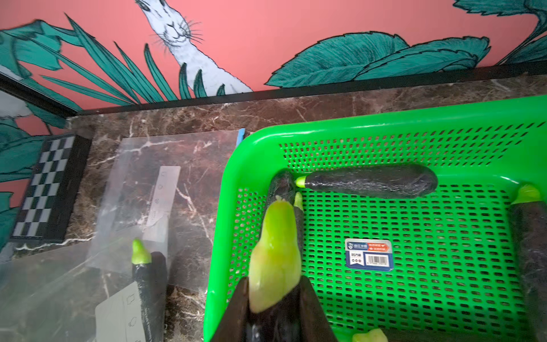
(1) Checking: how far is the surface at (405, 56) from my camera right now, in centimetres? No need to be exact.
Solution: 29
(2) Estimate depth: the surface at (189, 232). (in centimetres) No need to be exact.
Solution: 34
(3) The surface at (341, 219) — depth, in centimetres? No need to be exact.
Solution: 27
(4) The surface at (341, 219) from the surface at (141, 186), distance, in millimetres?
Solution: 400
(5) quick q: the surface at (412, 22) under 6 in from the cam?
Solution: no
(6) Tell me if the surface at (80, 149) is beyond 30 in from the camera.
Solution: no
